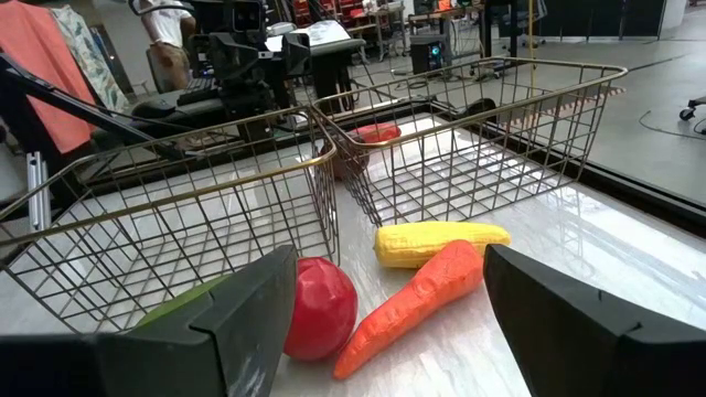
the carrot L-R distance from jaws ... Right: 31 mm.
TCP to the carrot along tool axis ... 122 mm.
gripper-frame up/down to the carrot ... Down: 106 mm.
